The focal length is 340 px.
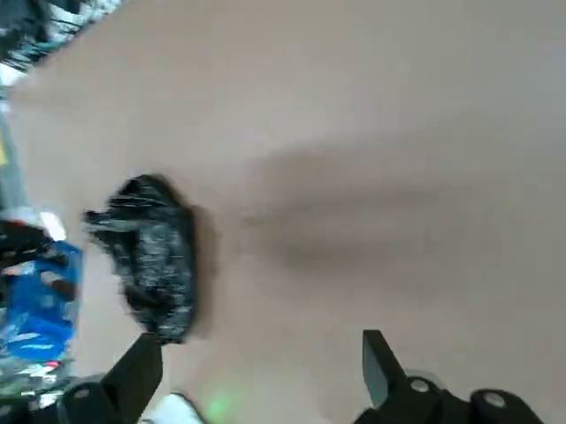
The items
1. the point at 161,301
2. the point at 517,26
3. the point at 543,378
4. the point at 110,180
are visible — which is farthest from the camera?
the point at 110,180

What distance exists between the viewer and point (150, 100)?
72.6 centimetres

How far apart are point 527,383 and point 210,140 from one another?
2.008 ft

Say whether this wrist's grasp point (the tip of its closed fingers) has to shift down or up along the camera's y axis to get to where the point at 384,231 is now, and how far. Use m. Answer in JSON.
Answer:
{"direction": "up", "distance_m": 0.028}

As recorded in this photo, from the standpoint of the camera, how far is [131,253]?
0.832 metres

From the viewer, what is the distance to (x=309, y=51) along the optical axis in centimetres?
50.5

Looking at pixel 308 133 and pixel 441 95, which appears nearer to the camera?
pixel 441 95

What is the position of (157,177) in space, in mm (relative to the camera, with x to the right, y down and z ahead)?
(-282, -80, 762)

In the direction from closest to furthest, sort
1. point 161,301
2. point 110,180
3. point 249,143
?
point 249,143 < point 161,301 < point 110,180

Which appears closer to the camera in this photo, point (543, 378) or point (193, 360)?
point (543, 378)

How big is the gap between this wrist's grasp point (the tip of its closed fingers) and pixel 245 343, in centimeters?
60.2

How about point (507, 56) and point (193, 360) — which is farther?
point (193, 360)

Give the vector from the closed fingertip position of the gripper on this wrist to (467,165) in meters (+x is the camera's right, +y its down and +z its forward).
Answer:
(0.235, -0.114, 0.265)

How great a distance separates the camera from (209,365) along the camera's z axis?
2.616 ft

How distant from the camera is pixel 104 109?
0.829 meters

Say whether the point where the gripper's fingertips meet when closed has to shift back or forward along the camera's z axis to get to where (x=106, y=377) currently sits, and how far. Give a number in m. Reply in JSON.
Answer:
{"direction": "back", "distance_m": 0.050}

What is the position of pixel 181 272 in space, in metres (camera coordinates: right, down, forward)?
(-0.213, 0.122, 0.709)

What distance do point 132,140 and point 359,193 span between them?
1.839 feet

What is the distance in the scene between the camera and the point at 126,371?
109 mm

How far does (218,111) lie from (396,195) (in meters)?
0.353

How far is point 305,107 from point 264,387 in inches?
22.05

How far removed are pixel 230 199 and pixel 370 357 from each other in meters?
0.550

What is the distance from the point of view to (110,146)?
84.2 cm

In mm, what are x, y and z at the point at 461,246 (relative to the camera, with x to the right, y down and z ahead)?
(230, 42, 443)

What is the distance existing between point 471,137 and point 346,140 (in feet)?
0.537

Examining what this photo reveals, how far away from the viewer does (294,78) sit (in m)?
0.527

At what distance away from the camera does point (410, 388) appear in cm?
9.5
